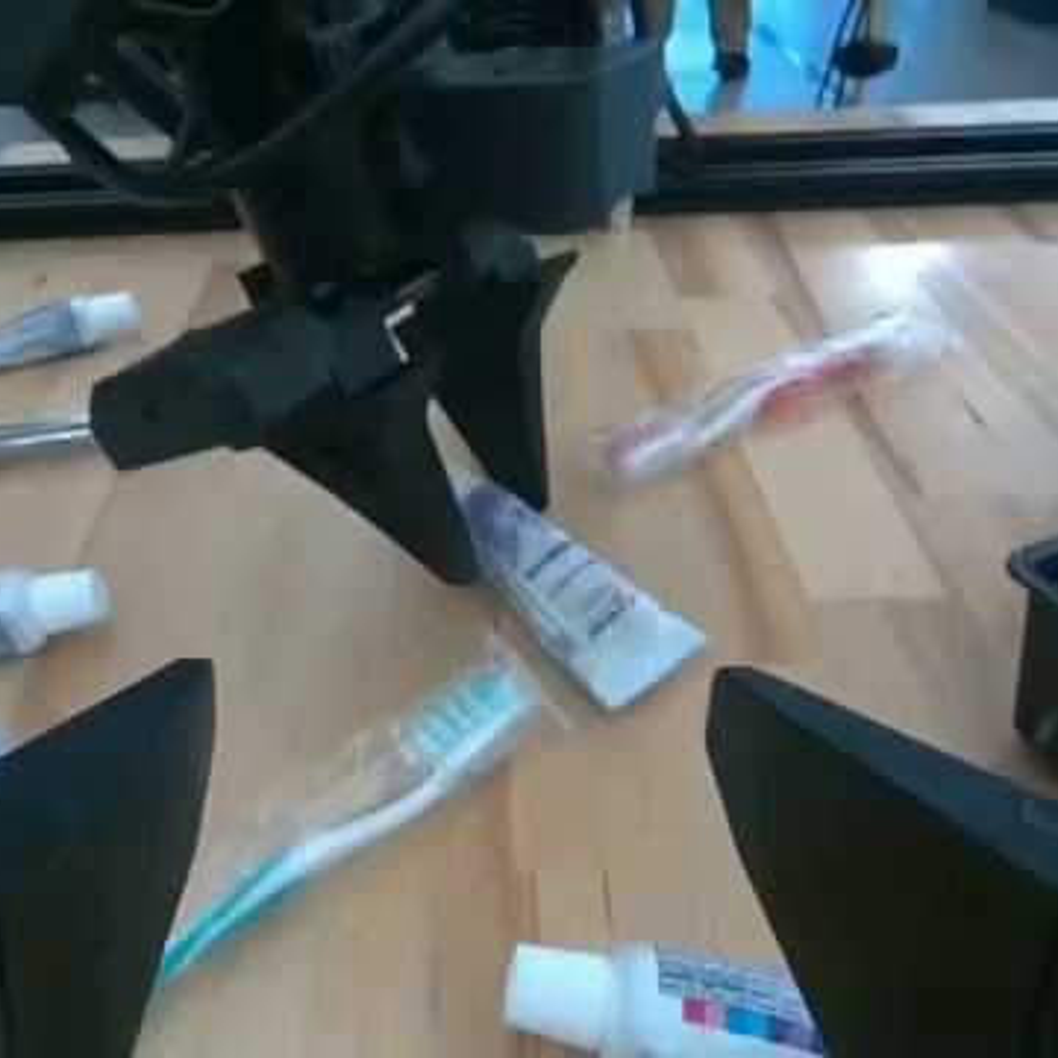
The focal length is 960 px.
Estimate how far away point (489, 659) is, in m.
0.273
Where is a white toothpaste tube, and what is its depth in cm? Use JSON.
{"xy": [618, 642], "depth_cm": 26.6}
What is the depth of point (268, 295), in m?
0.253
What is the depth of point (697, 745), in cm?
24.8
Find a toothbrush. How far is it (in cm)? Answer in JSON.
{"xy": [468, 721], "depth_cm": 23.9}
